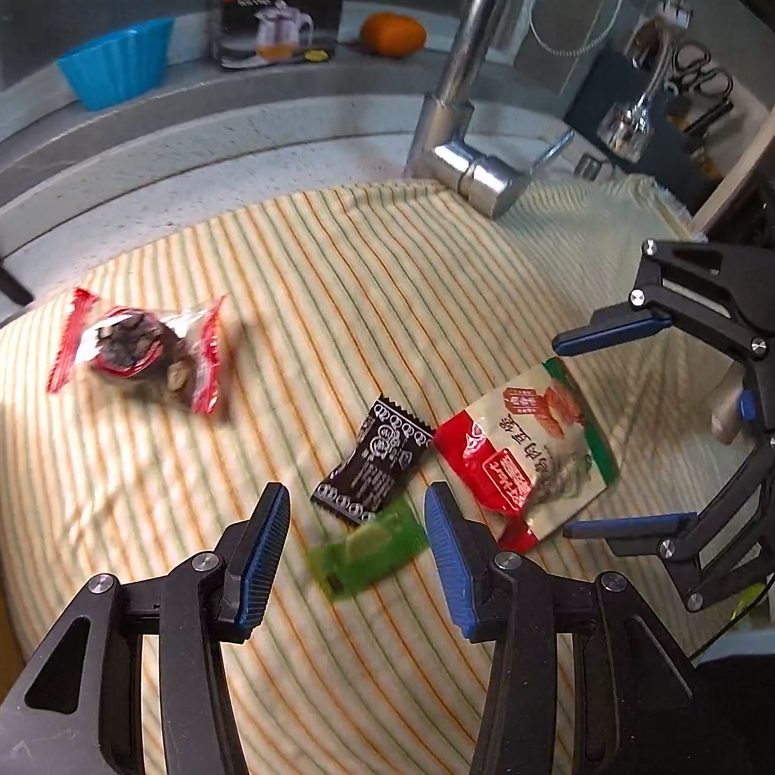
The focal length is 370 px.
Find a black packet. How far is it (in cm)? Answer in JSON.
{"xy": [394, 440], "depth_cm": 14.7}
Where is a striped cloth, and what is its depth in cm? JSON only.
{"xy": [357, 291], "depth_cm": 18.7}
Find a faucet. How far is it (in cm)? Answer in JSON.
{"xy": [440, 154], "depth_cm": 21.4}
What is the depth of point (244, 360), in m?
0.162
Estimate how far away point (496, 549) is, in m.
0.079
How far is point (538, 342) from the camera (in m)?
0.192
